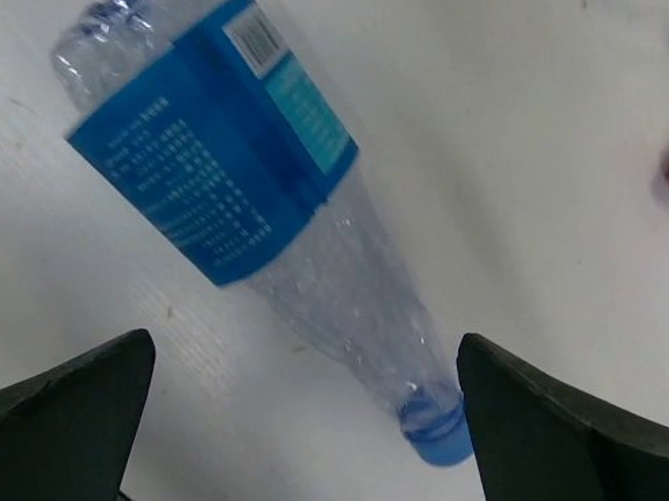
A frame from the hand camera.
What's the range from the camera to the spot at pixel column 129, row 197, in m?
0.153 m.
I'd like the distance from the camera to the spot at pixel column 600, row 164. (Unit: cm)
23.3 cm.
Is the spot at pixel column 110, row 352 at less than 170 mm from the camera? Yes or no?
Yes.
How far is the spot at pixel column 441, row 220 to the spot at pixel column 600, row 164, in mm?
74 mm.
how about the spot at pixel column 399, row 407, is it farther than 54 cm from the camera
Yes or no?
No.
